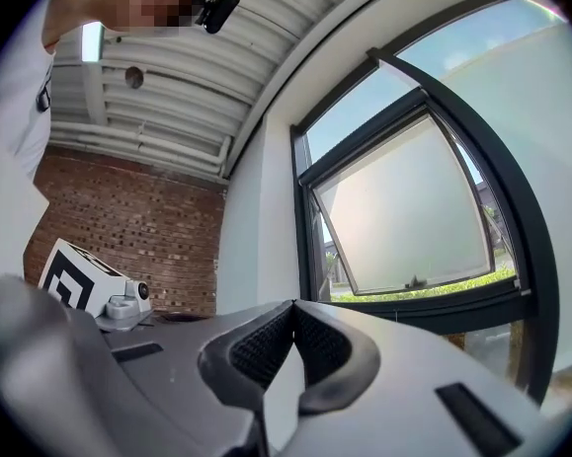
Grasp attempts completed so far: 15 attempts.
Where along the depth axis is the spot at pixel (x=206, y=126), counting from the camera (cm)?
I'd estimate 147 cm.

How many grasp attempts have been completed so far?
A total of 15 grasp attempts have been completed.

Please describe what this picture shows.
The picture shows a wide-angle indoor view over a gripper's jaws, with a partly open dark-framed window on the right, a brick wall on the left, and a ceiling with exposed pipes above.

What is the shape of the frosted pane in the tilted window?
The frosted pane is roughly rectangular.

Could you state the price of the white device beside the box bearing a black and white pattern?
The photo cannot tell its price.

